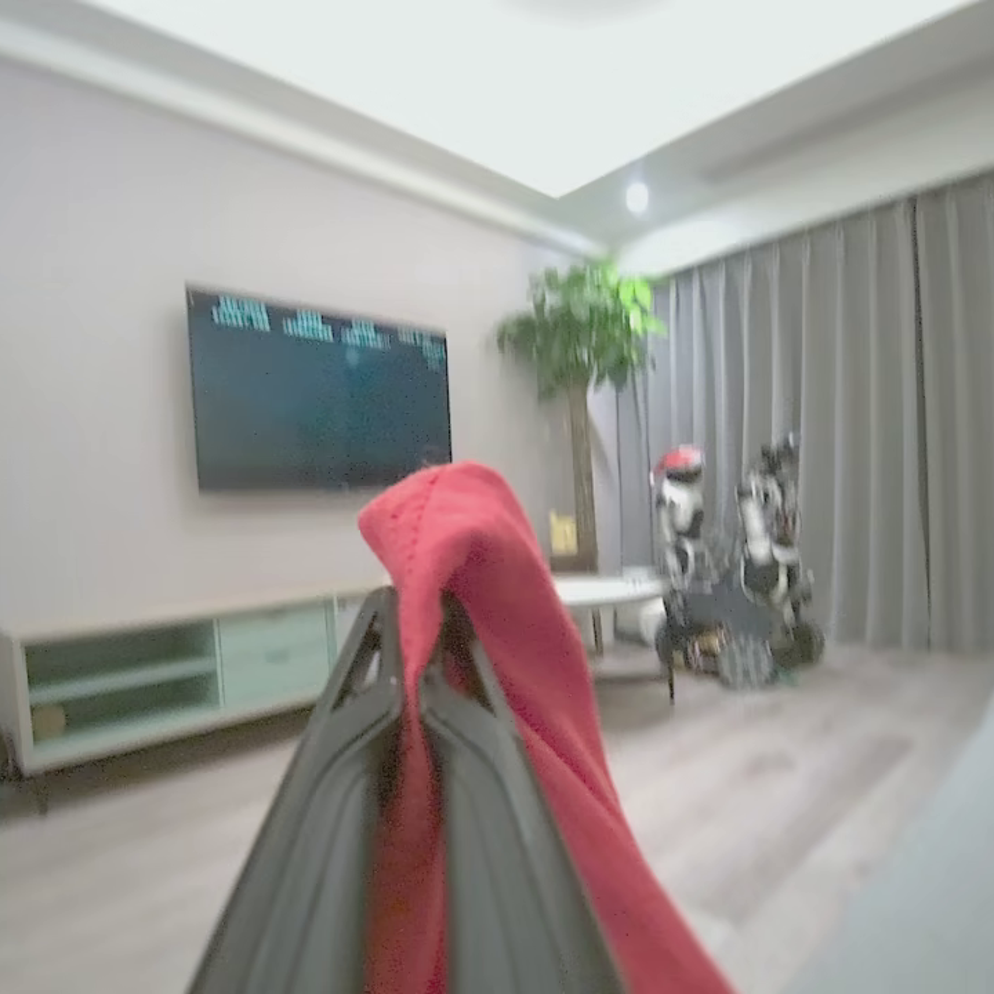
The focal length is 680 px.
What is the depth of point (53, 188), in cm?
217.0
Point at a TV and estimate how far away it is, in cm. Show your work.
Location: (315, 381)
Edges: (317, 310), (320, 490)
Span in the image = √((320 − 317)² + (490 − 310)²) = 180 px
Physical span ≈ 70.9 cm
Distance from the camera = focal length × physical span ÷ span in the image = 680 × 70.9 ÷ 180 = 267.8 cm
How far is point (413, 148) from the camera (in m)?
3.005
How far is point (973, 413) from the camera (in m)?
2.849
